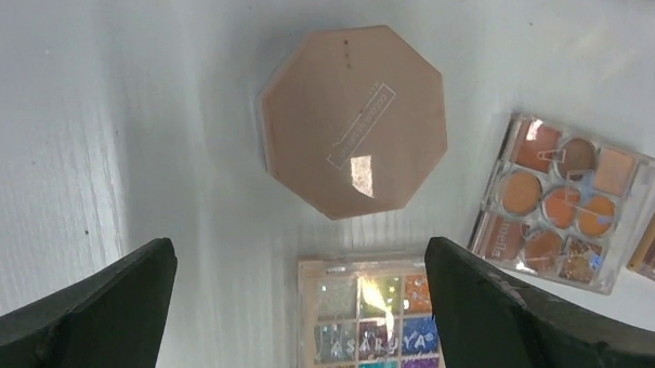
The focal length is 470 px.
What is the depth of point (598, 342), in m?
0.069
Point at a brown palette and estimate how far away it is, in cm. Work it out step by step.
Pixel: (567, 183)
Edges: (537, 275), (587, 133)
Span in pixels = sqrt((587 - 537)^2 + (275 - 133)^2) = 151 px
Physical span ≈ 6.6 cm
Depth = focal length * physical span / span in pixels = 470 * 6.6 / 151 = 20.5 cm
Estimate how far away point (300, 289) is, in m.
0.191
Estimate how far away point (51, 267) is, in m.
0.174
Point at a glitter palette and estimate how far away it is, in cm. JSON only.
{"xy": [370, 355], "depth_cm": 19.8}
